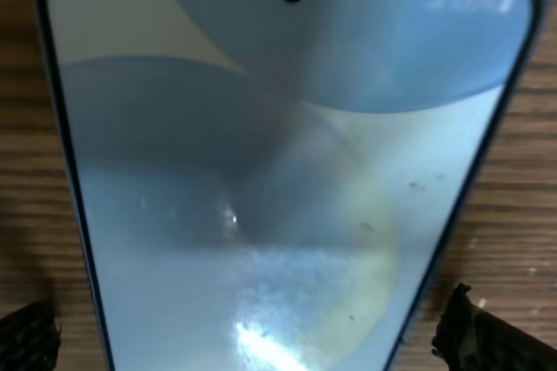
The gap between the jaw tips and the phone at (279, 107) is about 2.2 inches.
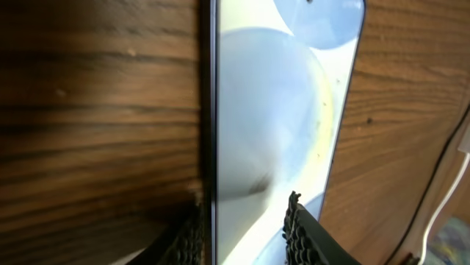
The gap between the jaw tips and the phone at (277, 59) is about 2.5 inches.
